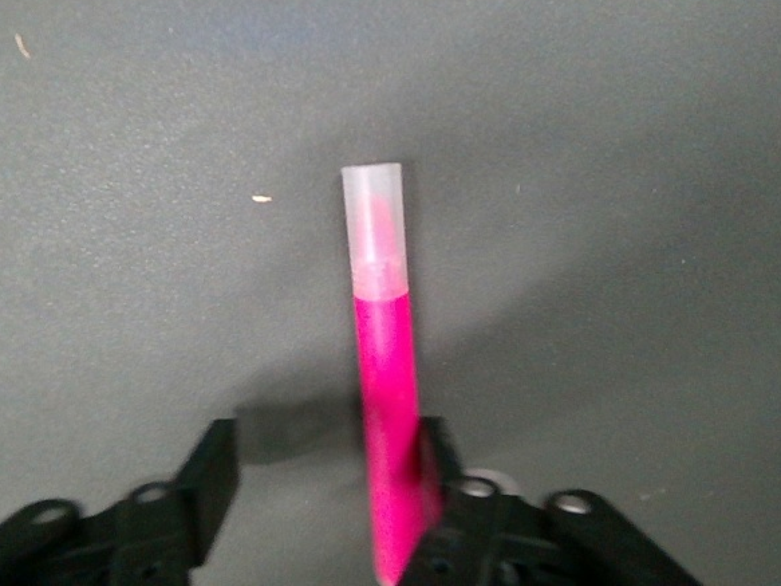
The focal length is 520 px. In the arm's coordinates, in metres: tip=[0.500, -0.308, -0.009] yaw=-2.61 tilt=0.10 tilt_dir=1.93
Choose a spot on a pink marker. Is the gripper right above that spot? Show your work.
Pink marker: pixel (402, 512)
Spot straight below the gripper: (330, 464)
Error right in the image: about 0.021 m
Error up in the image: about -0.007 m
Image right, in the arm's axes = (cos(yaw), sin(yaw)) = (cos(-2.61), sin(-2.61)) = (-0.862, -0.507)
Image up, in the arm's axes = (-sin(yaw), cos(yaw)) = (0.507, -0.862)
Move = error right * image right + error up * image up = 0.021 * (-0.862, -0.507) + (-0.007) * (0.507, -0.862) = (-0.022, -0.005) m
New position = tip + move = (0.500, -0.308) + (-0.022, -0.005) = (0.478, -0.313) m
Distance to move = sqrt((-0.022)^2 + (-0.005)^2) = 0.023 m
Lined up (within 0.02 m)? 0.023 >= 0.02, so no
